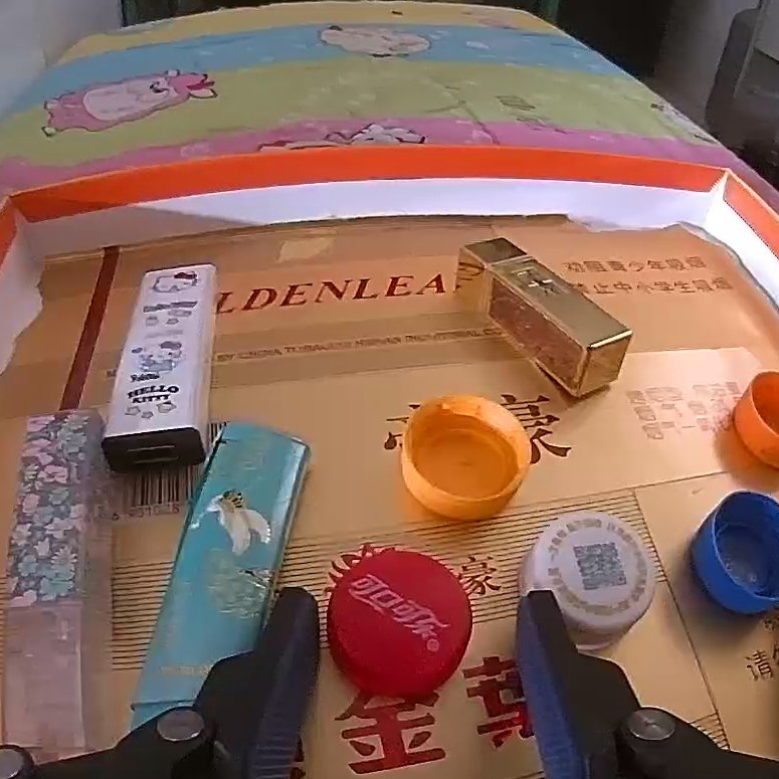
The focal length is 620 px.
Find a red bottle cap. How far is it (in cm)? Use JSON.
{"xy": [396, 616], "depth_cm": 11.9}
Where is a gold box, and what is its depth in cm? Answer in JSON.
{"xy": [536, 308], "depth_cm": 17.1}
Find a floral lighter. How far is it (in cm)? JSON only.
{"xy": [234, 535], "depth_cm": 12.5}
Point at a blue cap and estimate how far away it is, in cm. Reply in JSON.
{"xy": [748, 553], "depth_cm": 14.5}
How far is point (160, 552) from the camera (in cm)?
13.4
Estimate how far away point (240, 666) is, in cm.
9.3
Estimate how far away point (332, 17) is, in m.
0.467
